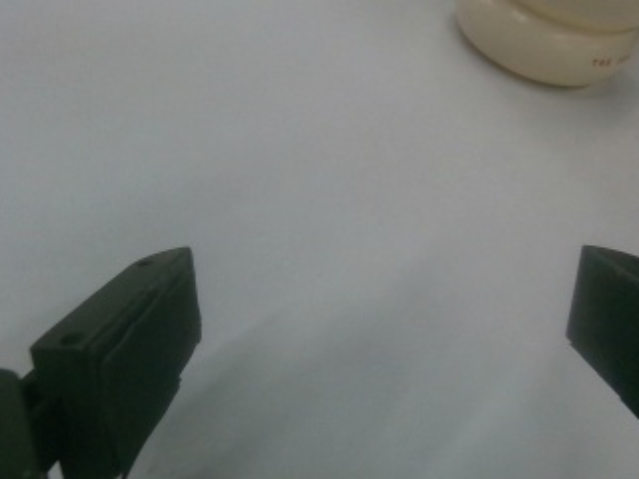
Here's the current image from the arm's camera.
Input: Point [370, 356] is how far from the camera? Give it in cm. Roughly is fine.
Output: About 13 cm
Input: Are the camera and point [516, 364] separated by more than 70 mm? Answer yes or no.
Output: Yes
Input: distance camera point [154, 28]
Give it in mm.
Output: About 204 mm
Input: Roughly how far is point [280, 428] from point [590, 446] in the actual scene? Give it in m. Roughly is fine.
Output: About 0.09 m
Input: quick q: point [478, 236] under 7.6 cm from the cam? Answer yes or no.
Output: No
